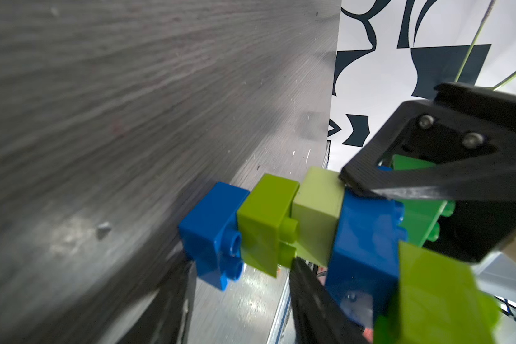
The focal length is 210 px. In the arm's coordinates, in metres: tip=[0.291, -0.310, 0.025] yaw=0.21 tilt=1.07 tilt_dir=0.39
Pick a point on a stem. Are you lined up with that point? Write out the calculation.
Stem: pixel (262, 220)
Spot straight below the gripper: (235, 273)
Gap right in the picture: about -0.002 m
Gap up in the picture: about 0.031 m
Picture right, in the arm's axes = (cos(yaw), sin(yaw)) = (cos(0.21), sin(0.21)) = (0.978, 0.208)
Picture up, in the arm's axes = (-sin(yaw), cos(yaw)) = (-0.208, 0.978)
Move = gap right * picture right + gap up * picture up = -0.002 * (0.978, 0.208) + 0.031 * (-0.208, 0.978) = (-0.008, 0.030) m
New position = tip + move = (0.291, -0.310) + (-0.008, 0.030) = (0.283, -0.280) m
Distance to move = sqrt((-0.008)^2 + 0.030^2) = 0.031 m
Lined up (within 0.02 m)? 0.031 >= 0.02, so no
